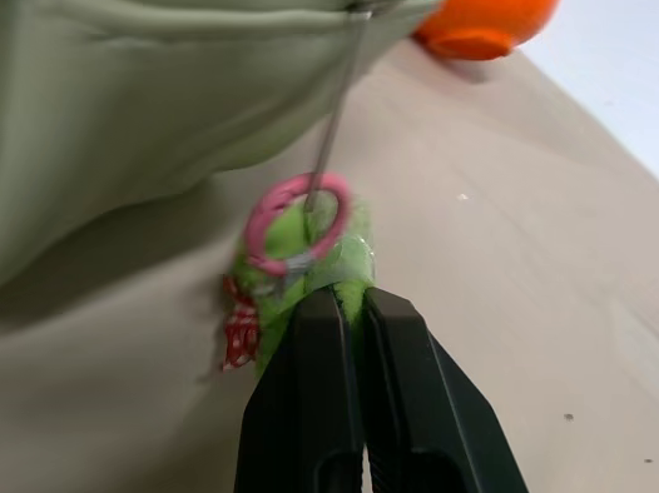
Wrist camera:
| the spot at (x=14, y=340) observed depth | 0.088 m. |
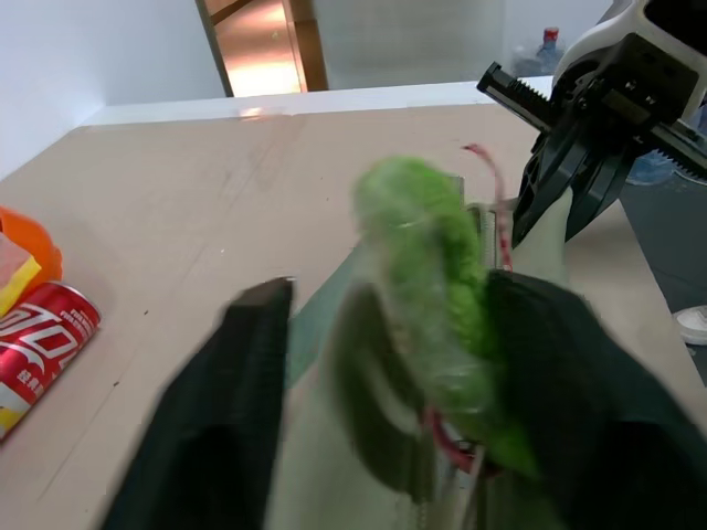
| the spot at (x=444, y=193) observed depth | 0.096 m. |
